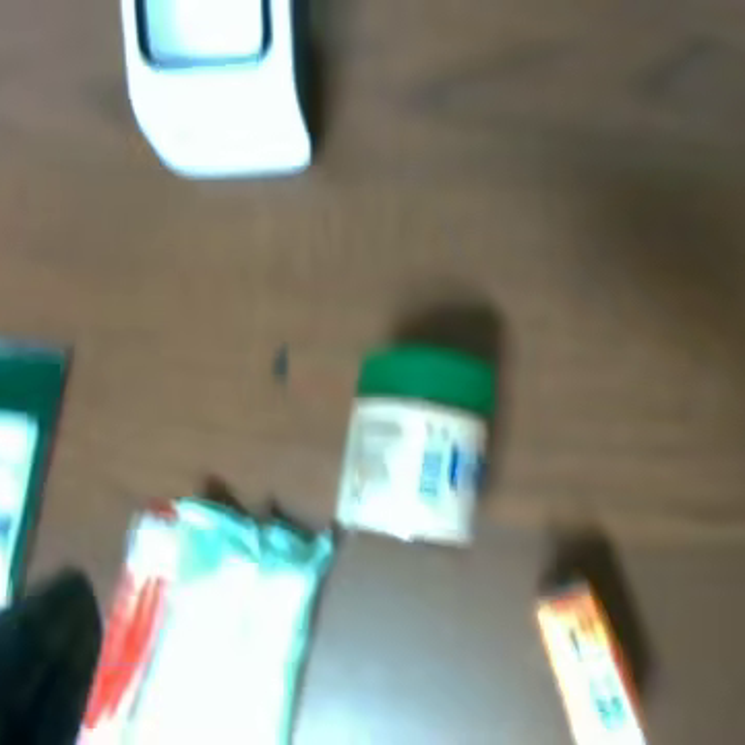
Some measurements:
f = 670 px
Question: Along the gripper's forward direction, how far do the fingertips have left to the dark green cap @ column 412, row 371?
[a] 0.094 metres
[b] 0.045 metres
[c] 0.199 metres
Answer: c

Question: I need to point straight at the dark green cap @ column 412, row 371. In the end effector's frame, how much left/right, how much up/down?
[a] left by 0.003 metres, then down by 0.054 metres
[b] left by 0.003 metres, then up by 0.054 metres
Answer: a

